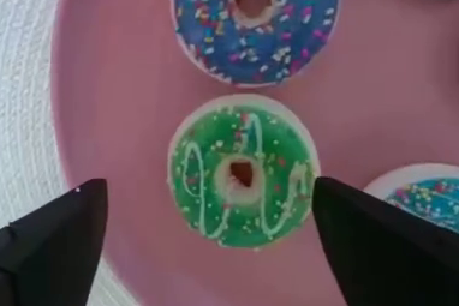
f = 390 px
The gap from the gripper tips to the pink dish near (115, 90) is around 47 millimeters.
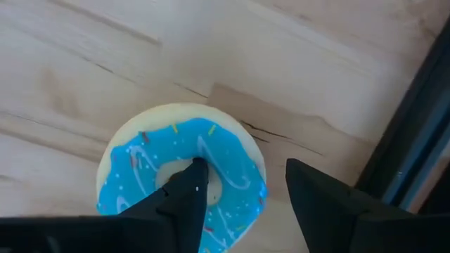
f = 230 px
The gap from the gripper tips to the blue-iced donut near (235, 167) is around 10 millimeters.
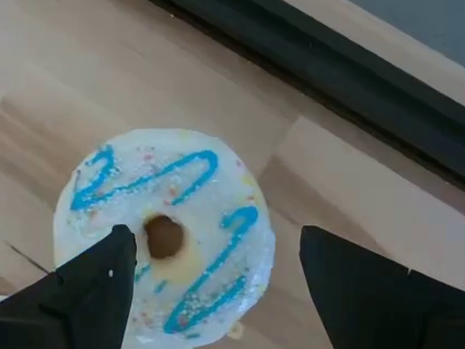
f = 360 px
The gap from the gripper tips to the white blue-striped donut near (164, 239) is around 26 millimeters.
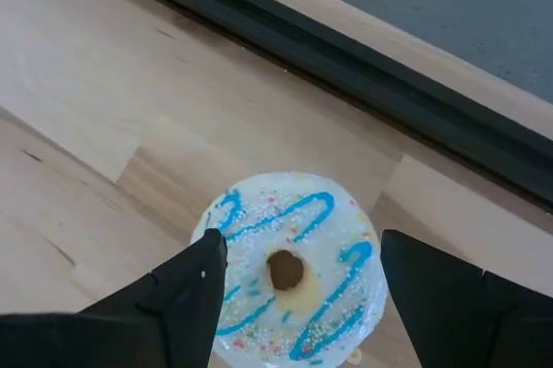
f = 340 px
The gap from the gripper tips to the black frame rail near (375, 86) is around 79 millimeters.
